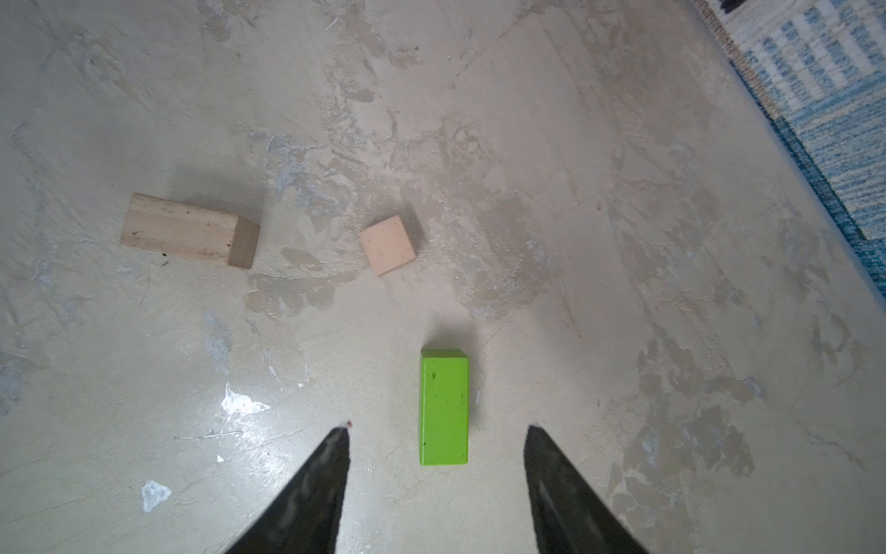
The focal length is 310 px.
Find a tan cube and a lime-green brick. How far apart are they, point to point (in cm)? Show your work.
Tan cube: pixel (388, 245), depth ≈ 20.4 cm
Lime-green brick: pixel (444, 407), depth ≈ 19.3 cm
Difference in the image plane ≈ 10.2 cm
Depth difference = 20.4 - 19.3 = 1.1 cm
Straight-line distance = sqrt(difference in the image plane^2 + depth difference^2) = sqrt(10.2^2 + 1.1^2) = 10.3 cm
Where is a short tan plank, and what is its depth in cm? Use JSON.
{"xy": [189, 230], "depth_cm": 18.1}
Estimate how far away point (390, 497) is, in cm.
21.3
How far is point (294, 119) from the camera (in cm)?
22.2
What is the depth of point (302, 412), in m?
0.209
